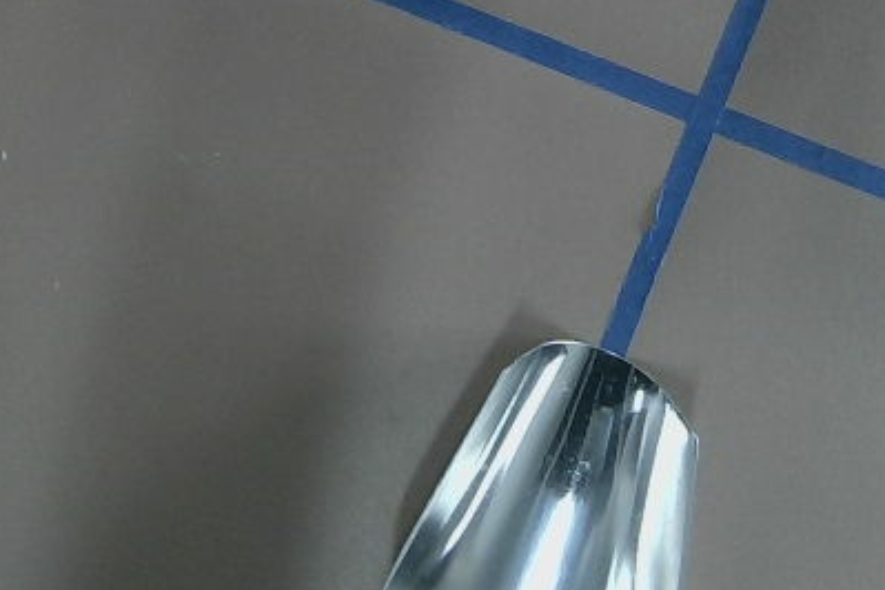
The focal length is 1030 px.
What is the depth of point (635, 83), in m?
0.357
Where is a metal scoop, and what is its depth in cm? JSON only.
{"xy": [537, 573], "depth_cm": 33.0}
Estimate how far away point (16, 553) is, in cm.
35.1
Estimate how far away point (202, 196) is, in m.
0.352
